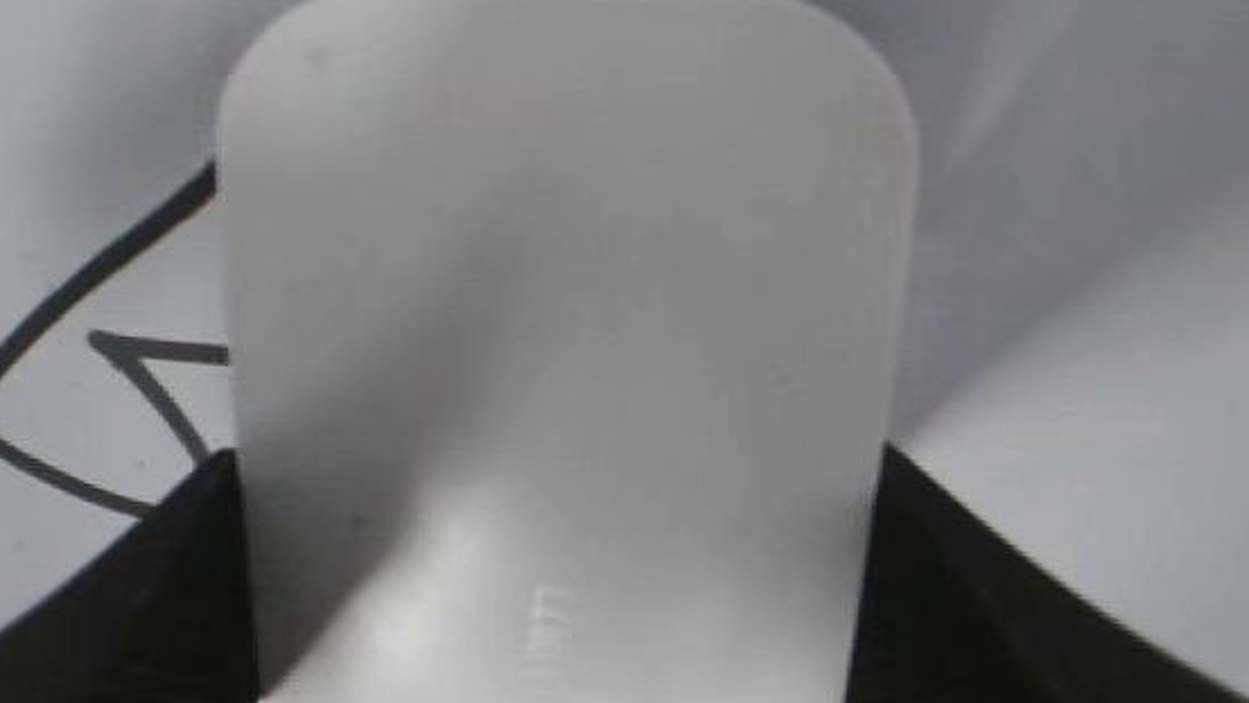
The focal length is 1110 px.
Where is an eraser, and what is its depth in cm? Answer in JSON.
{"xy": [554, 353], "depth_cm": 10.2}
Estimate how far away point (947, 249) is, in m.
0.146
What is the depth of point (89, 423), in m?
0.154
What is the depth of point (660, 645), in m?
0.110
